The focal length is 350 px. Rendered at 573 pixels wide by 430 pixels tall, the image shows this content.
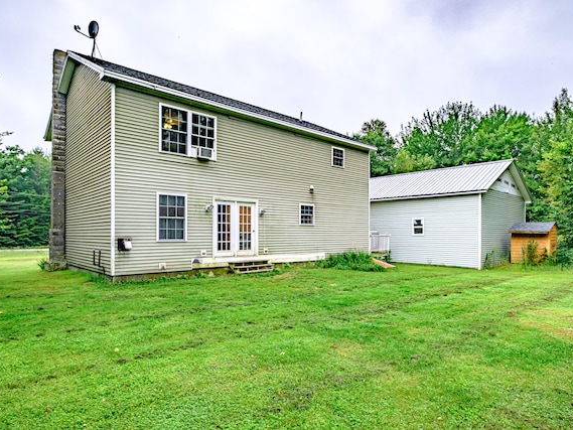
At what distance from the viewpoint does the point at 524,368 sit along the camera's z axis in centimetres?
353

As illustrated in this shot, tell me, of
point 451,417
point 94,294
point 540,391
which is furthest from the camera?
point 94,294

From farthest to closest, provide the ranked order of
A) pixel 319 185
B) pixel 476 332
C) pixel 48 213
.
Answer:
1. pixel 48 213
2. pixel 319 185
3. pixel 476 332

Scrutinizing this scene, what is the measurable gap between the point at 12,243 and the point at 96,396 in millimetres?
34900

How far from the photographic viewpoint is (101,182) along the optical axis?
8.96m

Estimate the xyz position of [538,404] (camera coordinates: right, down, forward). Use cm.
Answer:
(199, 150, 278)

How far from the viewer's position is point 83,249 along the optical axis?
1006 cm

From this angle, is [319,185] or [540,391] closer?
[540,391]

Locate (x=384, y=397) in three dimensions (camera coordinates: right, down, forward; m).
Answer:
(0.80, 1.49, 2.85)

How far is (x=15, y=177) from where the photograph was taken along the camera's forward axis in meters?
34.6

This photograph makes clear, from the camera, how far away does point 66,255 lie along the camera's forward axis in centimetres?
1145

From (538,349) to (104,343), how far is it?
16.7 ft

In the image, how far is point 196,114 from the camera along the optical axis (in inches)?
394

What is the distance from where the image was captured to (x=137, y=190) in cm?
875

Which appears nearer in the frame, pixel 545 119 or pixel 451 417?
pixel 451 417

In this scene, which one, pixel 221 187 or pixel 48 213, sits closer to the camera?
pixel 221 187

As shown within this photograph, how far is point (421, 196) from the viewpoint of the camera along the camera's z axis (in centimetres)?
1599

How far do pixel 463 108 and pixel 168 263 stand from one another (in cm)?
3800

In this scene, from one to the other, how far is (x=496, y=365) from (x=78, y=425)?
12.5 feet

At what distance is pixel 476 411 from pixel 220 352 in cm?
247

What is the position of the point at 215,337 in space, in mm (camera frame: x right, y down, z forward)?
(-907, 1553, 4352)

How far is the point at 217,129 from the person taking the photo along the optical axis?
34.3ft

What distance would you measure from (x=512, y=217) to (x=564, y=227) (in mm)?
3603
